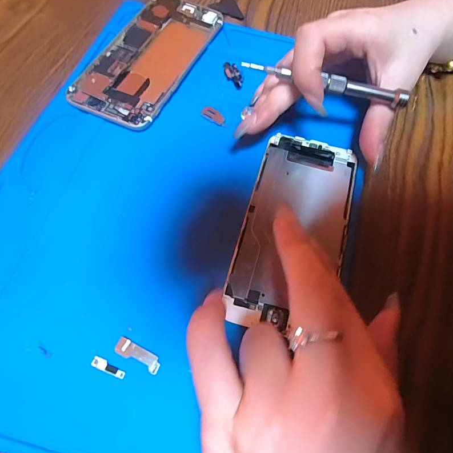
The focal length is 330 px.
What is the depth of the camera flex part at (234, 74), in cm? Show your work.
Edge pixels: (225, 62), (241, 86)
Physical size parallel to the image plane ≈ 2.3 cm
Size in pixels = √((241 - 225)² + (86 - 62)²) = 29 px
Depth = focal length × physical size / size in pixels = 330 × 2.3 / 29 = 26.2 cm
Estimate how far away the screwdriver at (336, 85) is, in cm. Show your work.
Edge pixels: (241, 65), (409, 100)
Physical size parallel to the image plane ≈ 10.5 cm
Size in pixels = √((409 - 241)² + (100 - 65)²) = 172 px
Depth = focal length × physical size / size in pixels = 330 × 10.5 / 172 = 20.1 cm
